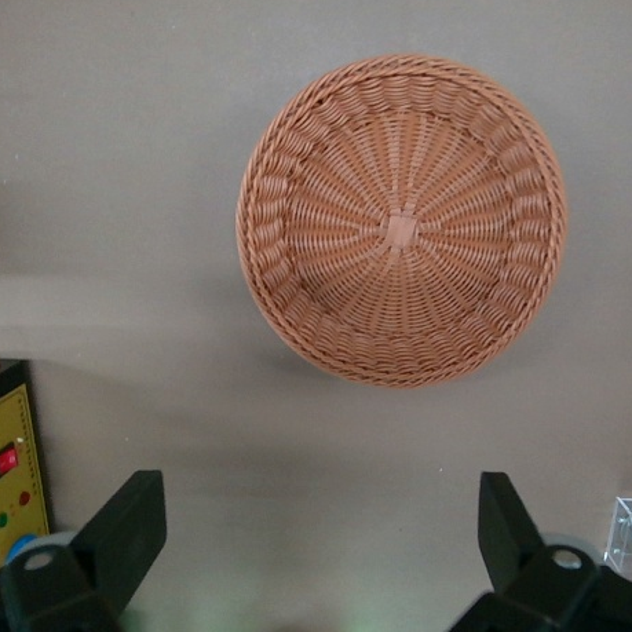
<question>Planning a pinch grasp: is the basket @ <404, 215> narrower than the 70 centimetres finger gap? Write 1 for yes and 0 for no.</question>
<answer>1</answer>
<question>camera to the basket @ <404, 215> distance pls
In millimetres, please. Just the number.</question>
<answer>514</answer>
